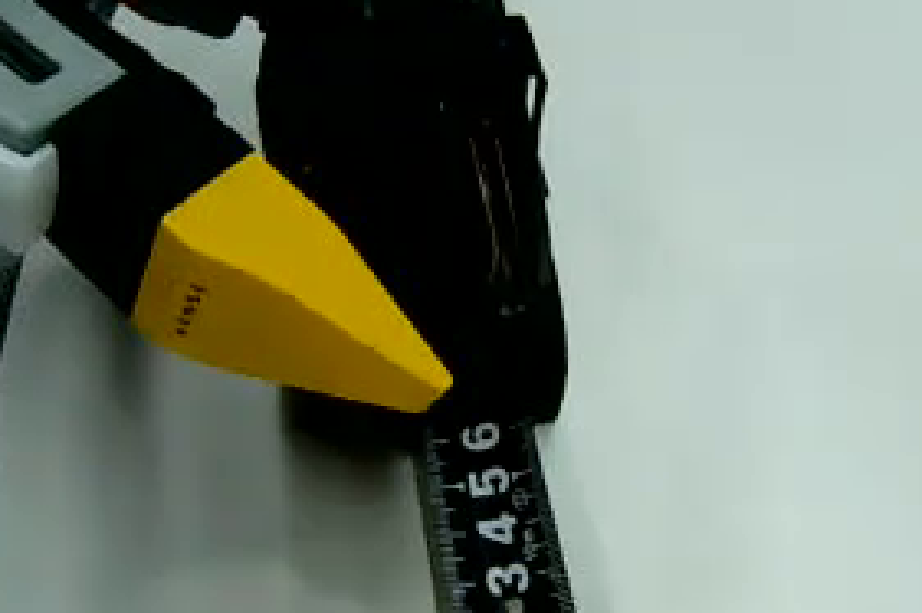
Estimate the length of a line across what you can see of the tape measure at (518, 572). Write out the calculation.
Actual size ≈ 2.1 cm
Opposite edges: (442, 591), (564, 562)
Apparent size = √((564 - 442)² + (591 - 562)²) = 125 px
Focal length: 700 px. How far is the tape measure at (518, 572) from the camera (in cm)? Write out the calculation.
Depth = focal length · actual size / apparent size = 700 · 2.1 / 125 = 11.8 cm
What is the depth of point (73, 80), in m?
0.080
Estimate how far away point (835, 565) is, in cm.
13.3
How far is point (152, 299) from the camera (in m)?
0.092
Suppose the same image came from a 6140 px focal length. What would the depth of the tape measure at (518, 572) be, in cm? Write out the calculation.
Depth = focal length · actual size / apparent size = 6140 · 2.1 / 125 = 103.2 cm
